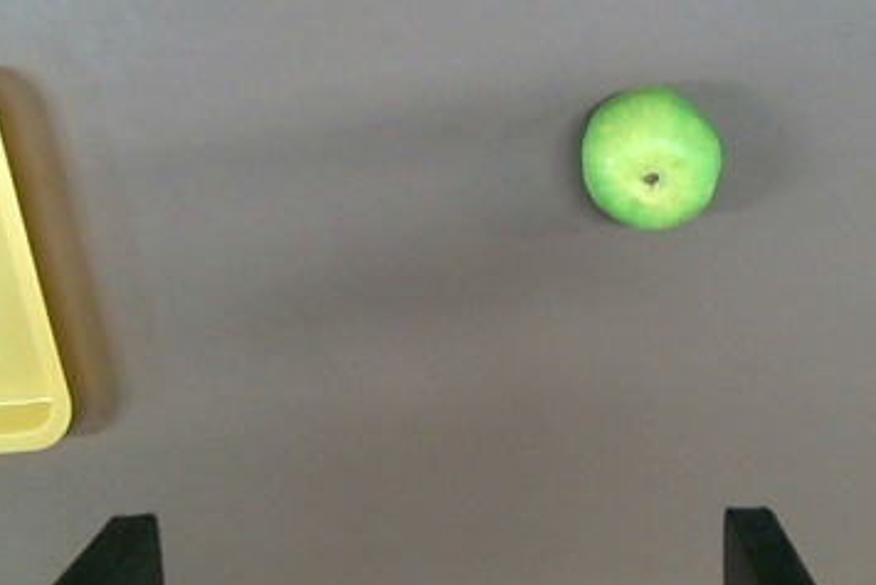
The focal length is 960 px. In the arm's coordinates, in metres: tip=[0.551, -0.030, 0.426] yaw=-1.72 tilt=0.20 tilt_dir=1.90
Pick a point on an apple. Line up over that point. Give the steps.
Apple: at (652, 151)
Where the gripper would land: (598, 153)
Error right in the image ≈ 0.029 m
Error up in the image ≈ 0.002 m
Image right, in the arm's axes = (cos(yaw), sin(yaw)) = (cos(-1.72), sin(-1.72)) = (-0.149, -0.989)
Image up, in the arm's axes = (-sin(yaw), cos(yaw)) = (0.989, -0.149)
Move = error right * image right + error up * image up = 0.029 * (-0.149, -0.989) + 0.002 * (0.989, -0.149) = (-0.002, -0.029) m
New position = tip + move = (0.551, -0.030) + (-0.002, -0.029) = (0.549, -0.059) m
Length of the move = sqrt((-0.002)^2 + (-0.029)^2) = 0.029 m
Lined up to begin with (within 0.02 m)? 0.029 >= 0.02, so no
